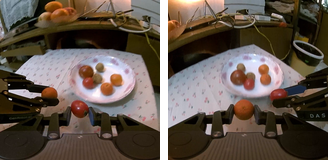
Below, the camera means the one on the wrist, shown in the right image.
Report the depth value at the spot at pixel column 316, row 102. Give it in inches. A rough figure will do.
4 in.
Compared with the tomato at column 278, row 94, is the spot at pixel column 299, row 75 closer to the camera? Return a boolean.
False
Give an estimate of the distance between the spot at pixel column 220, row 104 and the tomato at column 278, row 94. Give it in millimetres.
140 mm.
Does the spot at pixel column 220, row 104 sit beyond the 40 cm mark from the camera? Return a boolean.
False
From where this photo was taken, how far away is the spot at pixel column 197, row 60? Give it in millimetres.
383 mm.
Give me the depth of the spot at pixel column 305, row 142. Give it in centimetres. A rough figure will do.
4 cm.
